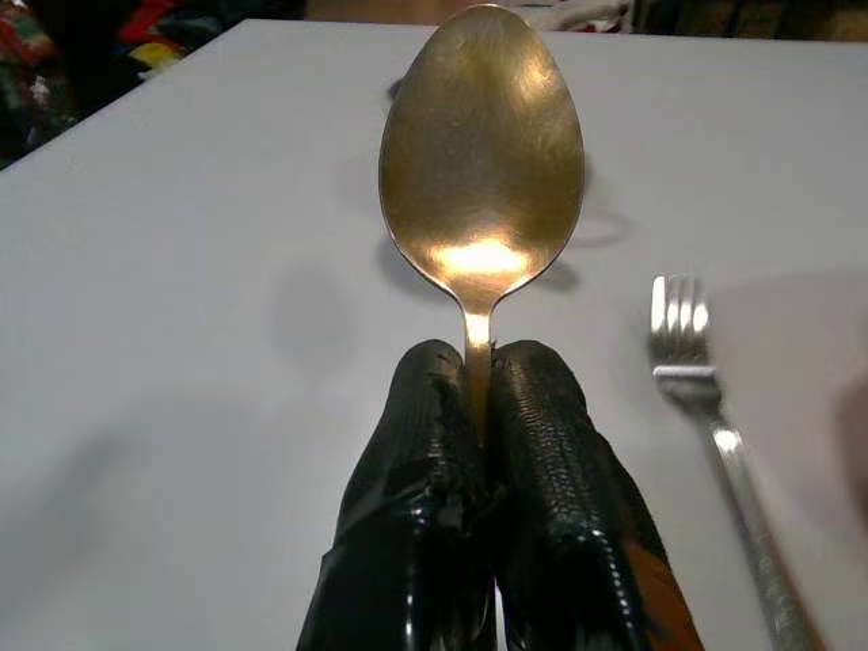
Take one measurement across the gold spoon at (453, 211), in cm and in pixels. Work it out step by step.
Real span ≈ 4.3 cm
Edges: (379, 180), (557, 254)
Span in pixels = √((557 - 379)² + (254 - 180)²) = 193 px
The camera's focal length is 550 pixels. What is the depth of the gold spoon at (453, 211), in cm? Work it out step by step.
Depth = focal length · real span / span in pixels = 550 · 4.3 / 193 = 12.3 cm
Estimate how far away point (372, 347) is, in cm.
24.8
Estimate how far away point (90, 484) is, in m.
0.20
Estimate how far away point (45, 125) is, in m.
1.09
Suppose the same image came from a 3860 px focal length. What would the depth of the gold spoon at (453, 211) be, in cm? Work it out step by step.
Depth = focal length · real span / span in pixels = 3860 · 4.3 / 193 = 86.0 cm
